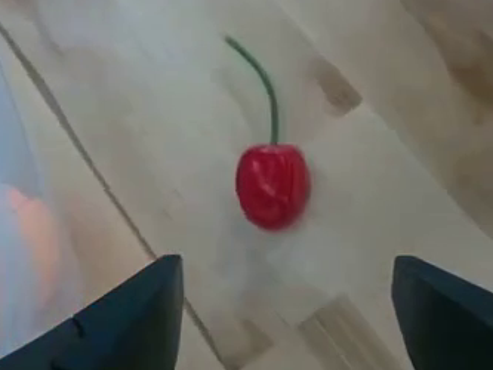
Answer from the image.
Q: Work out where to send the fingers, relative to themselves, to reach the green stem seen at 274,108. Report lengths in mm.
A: 4 millimeters left / 26 millimeters up / 66 millimeters forward
